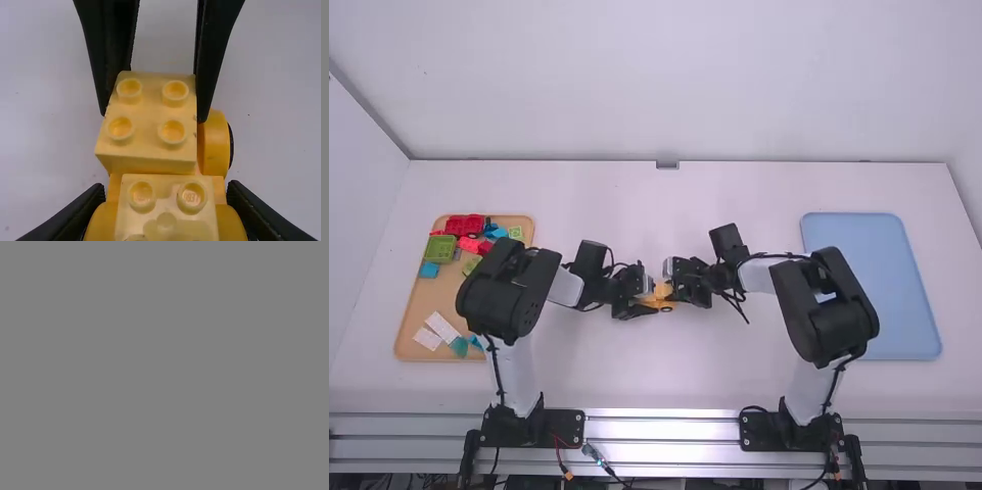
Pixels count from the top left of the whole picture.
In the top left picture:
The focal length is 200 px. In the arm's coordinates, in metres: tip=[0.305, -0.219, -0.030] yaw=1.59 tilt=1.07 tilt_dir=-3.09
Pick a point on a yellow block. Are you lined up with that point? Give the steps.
Yellow block: at (168, 201)
Spot straight below the gripper: (165, 193)
Offset right in the image ≈ 0.003 m
Offset up in the image ≈ -0.011 m
Image right, in the arm's axes = (cos(yaw), sin(yaw)) = (cos(1.59), sin(1.59)) = (-0.019, 1.000)
Image up, in the arm's axes = (-sin(yaw), cos(yaw)) = (-1.000, -0.019)
Move = offset right × image right + offset up × image up = 0.003 × (-0.019, 1.000) + (-0.011) × (-1.000, -0.019) = (0.011, 0.003) m
Goal = tip + move = (0.305, -0.219) + (0.011, 0.003) = (0.316, -0.216) m
Distance to move = √(0.011² + 0.003²) = 0.011 m
Lined up (within 0.02 m)? 0.011 < 0.02, so yes
